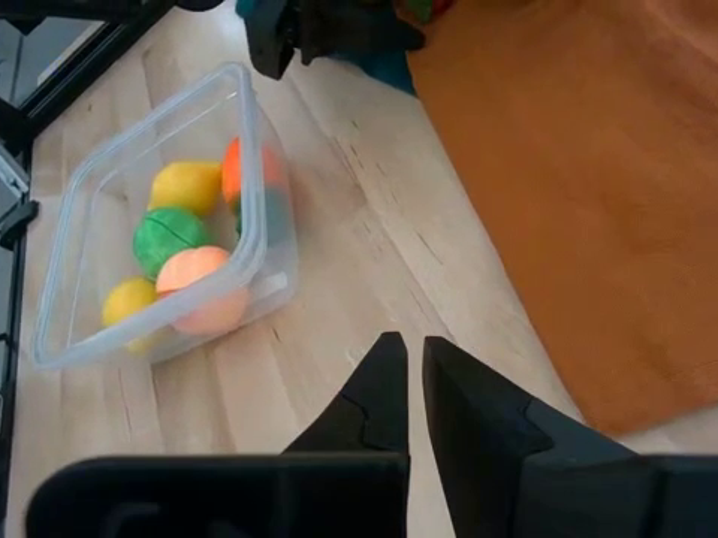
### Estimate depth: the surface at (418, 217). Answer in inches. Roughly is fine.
Approximately 11 inches.

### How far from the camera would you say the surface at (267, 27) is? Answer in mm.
Looks like 274 millimeters.

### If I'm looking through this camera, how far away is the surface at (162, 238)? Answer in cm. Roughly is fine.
Somewhere near 31 centimeters.

